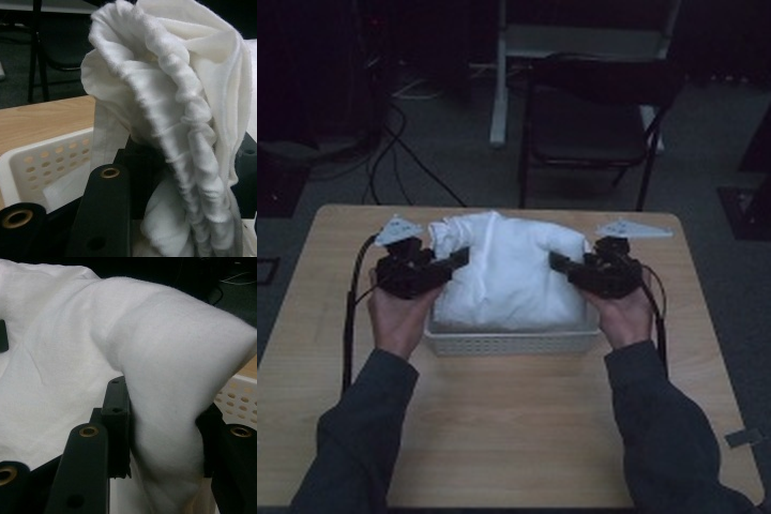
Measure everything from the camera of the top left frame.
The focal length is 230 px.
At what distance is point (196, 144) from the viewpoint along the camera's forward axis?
0.213 ft

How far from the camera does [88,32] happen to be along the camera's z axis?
1.058 m

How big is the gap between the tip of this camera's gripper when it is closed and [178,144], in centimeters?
4.1

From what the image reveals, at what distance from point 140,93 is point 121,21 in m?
0.026

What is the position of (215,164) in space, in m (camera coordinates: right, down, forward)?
(0.025, 0.010, 0.064)

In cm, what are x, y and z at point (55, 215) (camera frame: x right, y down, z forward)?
(-2.0, 2.4, 6.8)

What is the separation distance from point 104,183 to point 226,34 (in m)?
0.058

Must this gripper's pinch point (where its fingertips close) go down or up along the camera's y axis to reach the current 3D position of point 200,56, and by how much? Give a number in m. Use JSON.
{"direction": "up", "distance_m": 0.030}

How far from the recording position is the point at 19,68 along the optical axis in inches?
59.77

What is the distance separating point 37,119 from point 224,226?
14.28 inches

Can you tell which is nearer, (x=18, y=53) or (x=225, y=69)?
(x=225, y=69)

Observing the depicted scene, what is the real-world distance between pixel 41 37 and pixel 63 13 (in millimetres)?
646

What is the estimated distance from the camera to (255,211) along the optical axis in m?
0.076

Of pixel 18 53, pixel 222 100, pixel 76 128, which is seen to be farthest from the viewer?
pixel 18 53

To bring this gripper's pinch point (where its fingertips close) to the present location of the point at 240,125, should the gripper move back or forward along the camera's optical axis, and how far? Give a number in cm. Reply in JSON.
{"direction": "back", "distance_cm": 4.1}

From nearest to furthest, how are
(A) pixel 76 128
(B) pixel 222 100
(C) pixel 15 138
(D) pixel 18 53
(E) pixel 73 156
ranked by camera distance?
(B) pixel 222 100, (E) pixel 73 156, (C) pixel 15 138, (A) pixel 76 128, (D) pixel 18 53

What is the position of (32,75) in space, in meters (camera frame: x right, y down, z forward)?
(-0.400, -0.225, 1.044)

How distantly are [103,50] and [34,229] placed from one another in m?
0.056

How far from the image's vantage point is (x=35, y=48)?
888 millimetres

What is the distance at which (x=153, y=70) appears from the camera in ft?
0.246

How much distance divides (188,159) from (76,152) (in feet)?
0.724

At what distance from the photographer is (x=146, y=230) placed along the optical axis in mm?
74

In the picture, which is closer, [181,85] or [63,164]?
[181,85]

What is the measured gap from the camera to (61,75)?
1445 mm

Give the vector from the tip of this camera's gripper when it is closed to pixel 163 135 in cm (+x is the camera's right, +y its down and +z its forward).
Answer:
(-1.6, -0.4, -3.8)

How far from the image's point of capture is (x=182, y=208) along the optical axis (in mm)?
76
